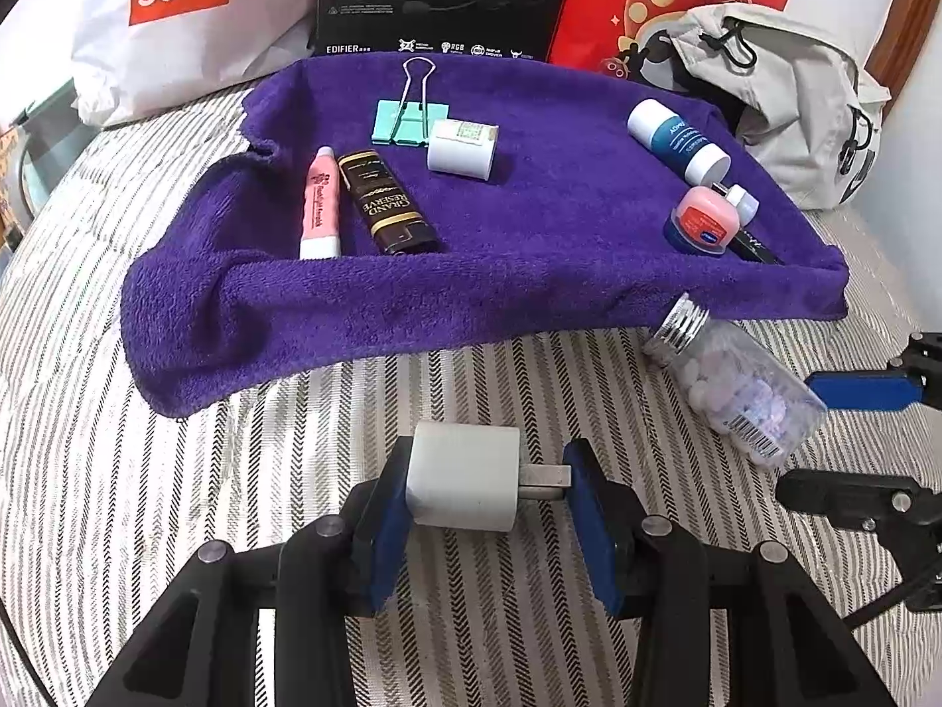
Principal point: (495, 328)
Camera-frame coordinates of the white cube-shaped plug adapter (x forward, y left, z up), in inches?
(3.8, 0.3, -1.3)

